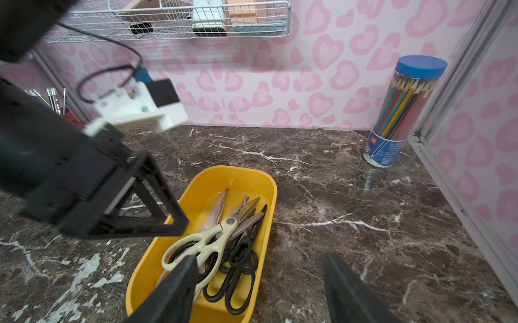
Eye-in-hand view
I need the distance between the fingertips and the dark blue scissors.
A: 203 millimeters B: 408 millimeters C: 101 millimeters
A: 203 millimeters
